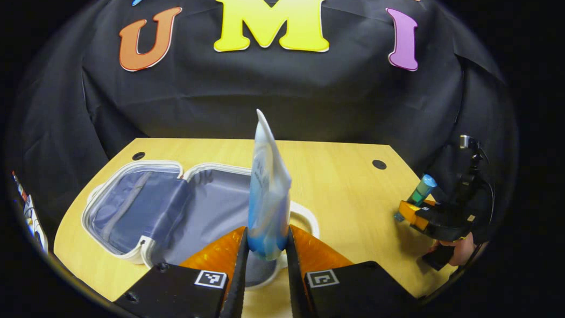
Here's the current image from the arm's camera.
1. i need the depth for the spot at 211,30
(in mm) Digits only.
352
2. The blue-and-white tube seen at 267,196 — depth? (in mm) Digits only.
100
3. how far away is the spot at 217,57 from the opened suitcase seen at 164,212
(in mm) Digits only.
493
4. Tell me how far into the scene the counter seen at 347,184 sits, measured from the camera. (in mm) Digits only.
439
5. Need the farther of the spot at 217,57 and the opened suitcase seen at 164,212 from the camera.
spot at 217,57
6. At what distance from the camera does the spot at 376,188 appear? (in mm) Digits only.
426
